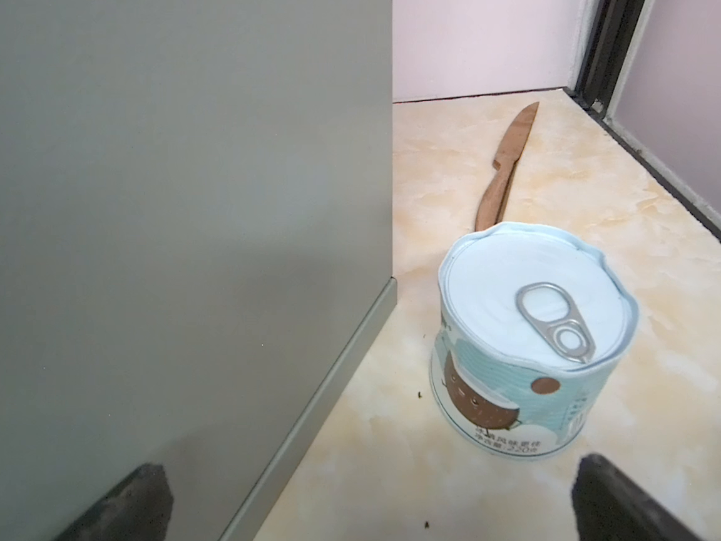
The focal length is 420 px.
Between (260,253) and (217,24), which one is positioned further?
(260,253)

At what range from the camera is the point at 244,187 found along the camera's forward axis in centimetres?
10.9

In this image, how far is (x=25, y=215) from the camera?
6.6cm

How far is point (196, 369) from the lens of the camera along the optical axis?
11.4 cm

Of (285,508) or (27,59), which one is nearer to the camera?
(27,59)

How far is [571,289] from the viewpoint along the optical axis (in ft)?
0.545

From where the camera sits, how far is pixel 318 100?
124 mm

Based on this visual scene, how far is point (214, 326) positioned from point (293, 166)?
48 millimetres

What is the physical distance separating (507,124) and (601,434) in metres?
0.272

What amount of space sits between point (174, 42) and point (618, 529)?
0.121m

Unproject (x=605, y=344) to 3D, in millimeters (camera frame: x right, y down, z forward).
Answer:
(87, 24, 150)

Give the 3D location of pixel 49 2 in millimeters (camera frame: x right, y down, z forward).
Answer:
(-45, -36, 59)

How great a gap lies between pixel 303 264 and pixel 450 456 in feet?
0.346

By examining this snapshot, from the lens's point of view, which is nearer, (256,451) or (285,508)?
(256,451)

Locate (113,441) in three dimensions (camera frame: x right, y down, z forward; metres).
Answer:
(-0.055, 0.035, 0.097)

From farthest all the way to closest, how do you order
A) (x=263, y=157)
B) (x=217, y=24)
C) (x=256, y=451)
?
(x=256, y=451), (x=263, y=157), (x=217, y=24)

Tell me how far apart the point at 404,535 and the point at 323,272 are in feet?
0.329

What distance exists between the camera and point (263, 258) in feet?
0.411

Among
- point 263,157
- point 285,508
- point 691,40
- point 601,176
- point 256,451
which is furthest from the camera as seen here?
point 691,40

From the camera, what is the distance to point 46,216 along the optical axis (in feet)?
0.227

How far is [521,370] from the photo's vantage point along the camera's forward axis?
5.82 inches

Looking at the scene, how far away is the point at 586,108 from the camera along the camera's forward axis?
1.427ft

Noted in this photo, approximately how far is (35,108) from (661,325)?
27.0cm
